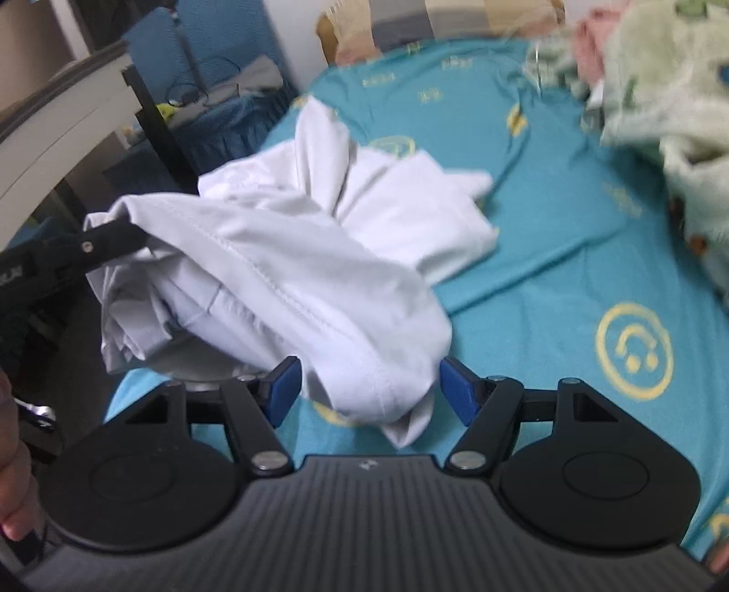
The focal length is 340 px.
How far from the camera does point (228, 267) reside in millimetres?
141

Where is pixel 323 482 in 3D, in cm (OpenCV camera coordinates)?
(-0.8, 3.4, 5.1)

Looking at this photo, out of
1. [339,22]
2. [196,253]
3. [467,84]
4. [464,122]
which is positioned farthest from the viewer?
[339,22]

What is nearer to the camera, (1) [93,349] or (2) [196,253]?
(2) [196,253]

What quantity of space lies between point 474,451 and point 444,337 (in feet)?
0.432

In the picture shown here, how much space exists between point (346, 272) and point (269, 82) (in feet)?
3.503

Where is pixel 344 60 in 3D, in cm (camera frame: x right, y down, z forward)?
(-7.6, -65.3, 84.0)

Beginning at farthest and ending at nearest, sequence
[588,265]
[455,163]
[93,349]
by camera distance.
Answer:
[93,349] → [455,163] → [588,265]

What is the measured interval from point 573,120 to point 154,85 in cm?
151.9

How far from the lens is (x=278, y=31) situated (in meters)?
1.042

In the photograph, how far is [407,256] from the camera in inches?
10.21

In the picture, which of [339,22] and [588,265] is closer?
[588,265]

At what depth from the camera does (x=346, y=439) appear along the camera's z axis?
7.69 inches

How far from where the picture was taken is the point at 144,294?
16.4cm

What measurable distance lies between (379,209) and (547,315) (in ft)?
0.531

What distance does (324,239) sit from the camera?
0.598 feet

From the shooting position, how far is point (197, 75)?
1083 millimetres

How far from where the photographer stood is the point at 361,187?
33.7cm

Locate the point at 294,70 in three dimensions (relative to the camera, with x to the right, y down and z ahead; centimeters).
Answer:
(-31.2, -87.0, 117.2)

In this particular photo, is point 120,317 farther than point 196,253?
Yes

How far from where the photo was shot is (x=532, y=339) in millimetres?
214

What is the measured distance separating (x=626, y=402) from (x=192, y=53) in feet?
5.344

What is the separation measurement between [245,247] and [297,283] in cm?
3.0
